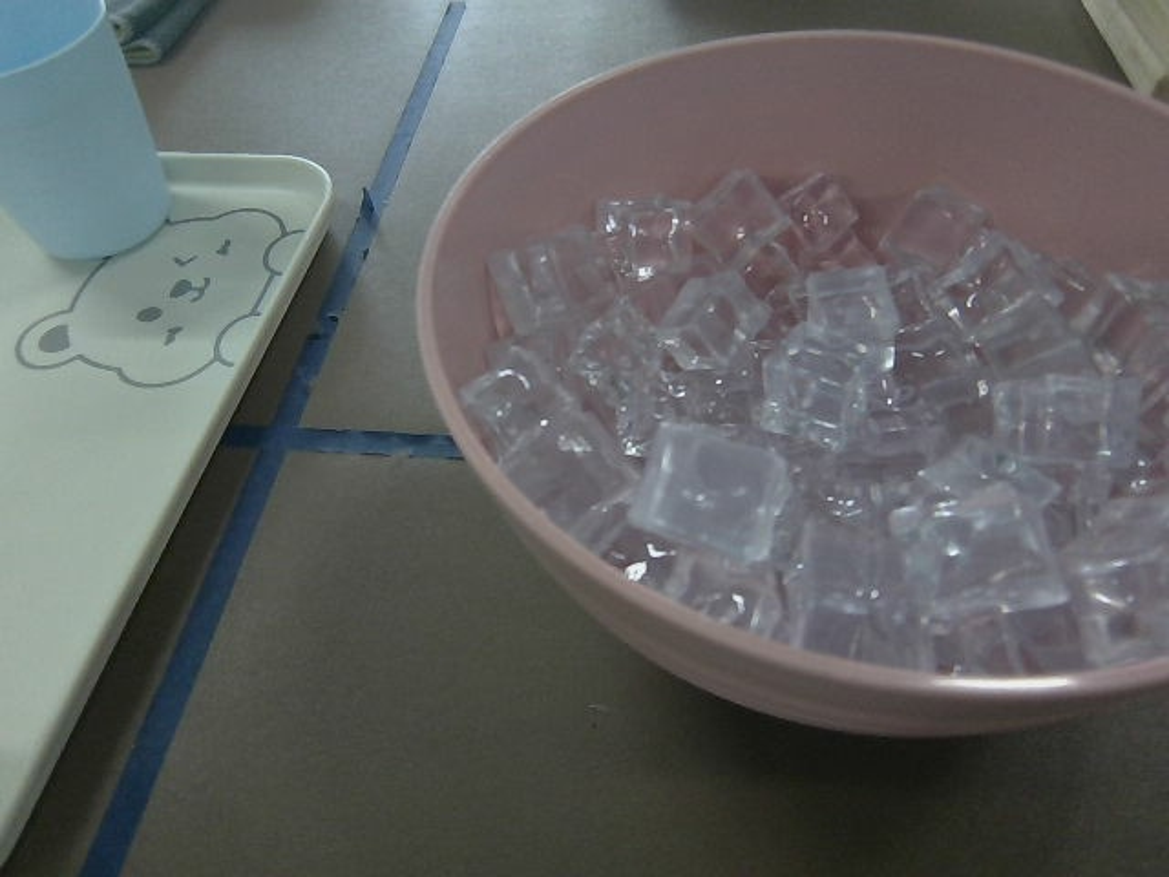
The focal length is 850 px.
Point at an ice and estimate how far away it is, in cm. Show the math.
Position in the image: (713, 492)
Opposite edges: (646, 468), (775, 513)
Size in the image = √((775 − 646)² + (513 − 468)²) = 137 px
Physical size ≈ 2.6 cm
Depth = focal length × physical size ÷ size in the image = 850 × 2.6 ÷ 137 = 16.1 cm
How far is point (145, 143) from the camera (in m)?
0.34
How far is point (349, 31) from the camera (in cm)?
47.2
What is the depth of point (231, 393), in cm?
28.4
